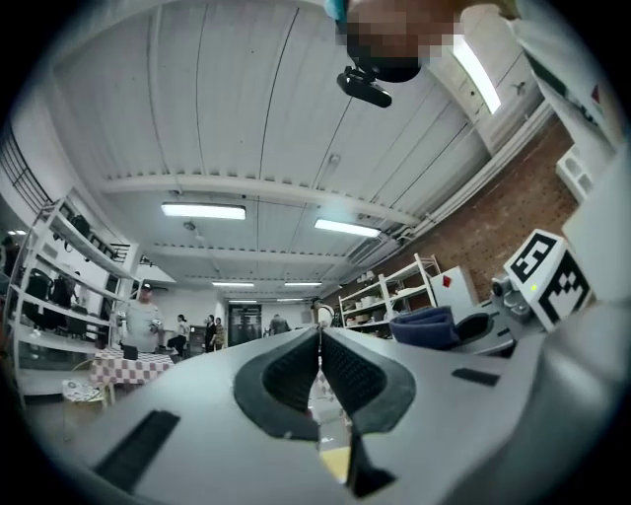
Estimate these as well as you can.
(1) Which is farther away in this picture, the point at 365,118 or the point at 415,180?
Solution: The point at 415,180
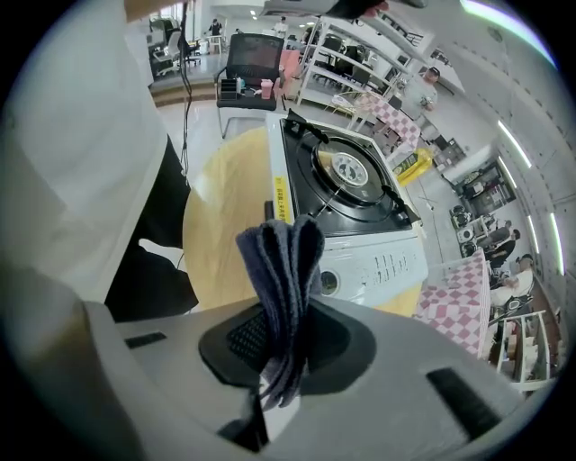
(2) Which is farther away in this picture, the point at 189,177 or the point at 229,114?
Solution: The point at 229,114
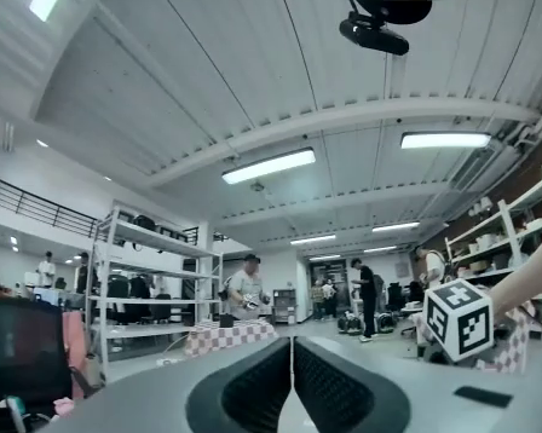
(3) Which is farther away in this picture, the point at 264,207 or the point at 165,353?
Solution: The point at 264,207
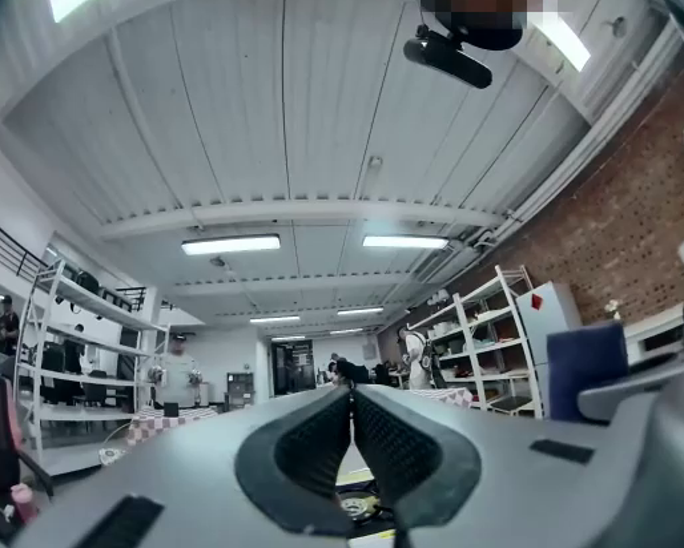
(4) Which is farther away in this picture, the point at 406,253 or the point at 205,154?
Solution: The point at 406,253
